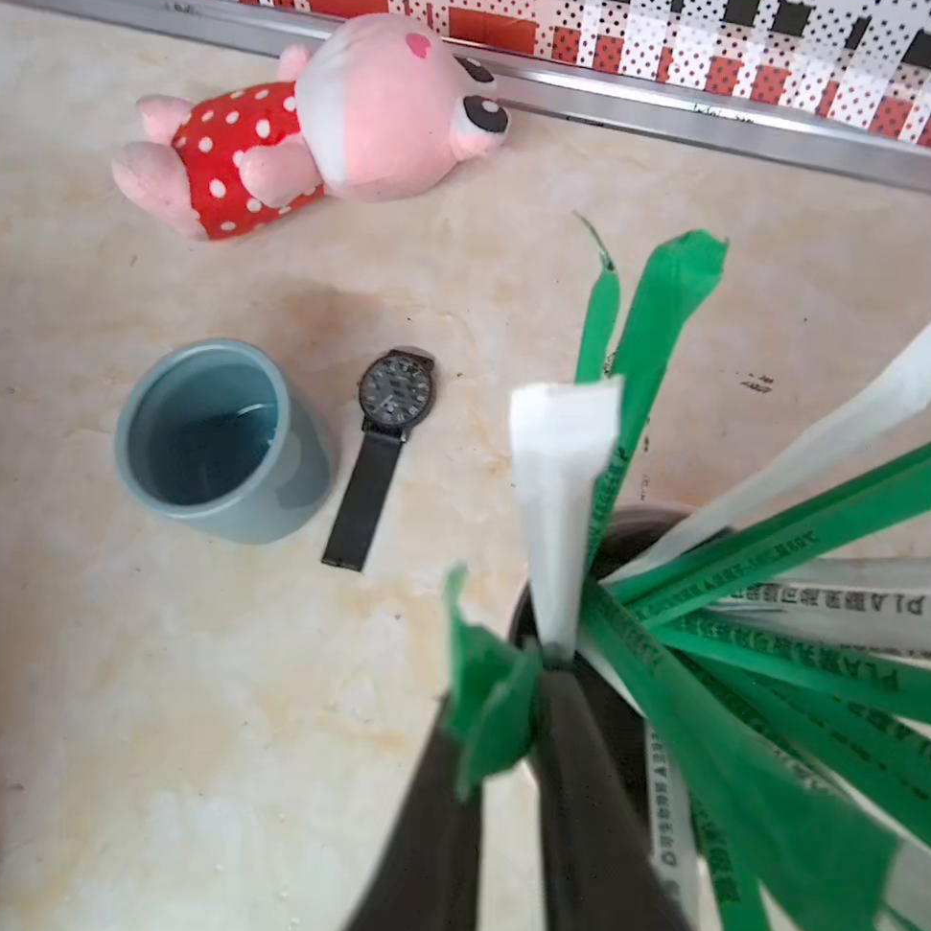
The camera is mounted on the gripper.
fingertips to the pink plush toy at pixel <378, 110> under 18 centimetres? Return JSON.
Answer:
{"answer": false}
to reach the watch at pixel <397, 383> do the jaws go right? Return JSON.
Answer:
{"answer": false}
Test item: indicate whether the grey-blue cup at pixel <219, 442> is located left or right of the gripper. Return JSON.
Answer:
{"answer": "left"}
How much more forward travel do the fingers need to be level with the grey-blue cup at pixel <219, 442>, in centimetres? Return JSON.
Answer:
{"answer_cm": 21.6}
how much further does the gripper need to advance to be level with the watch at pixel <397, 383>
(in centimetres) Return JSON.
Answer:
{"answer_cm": 24.7}
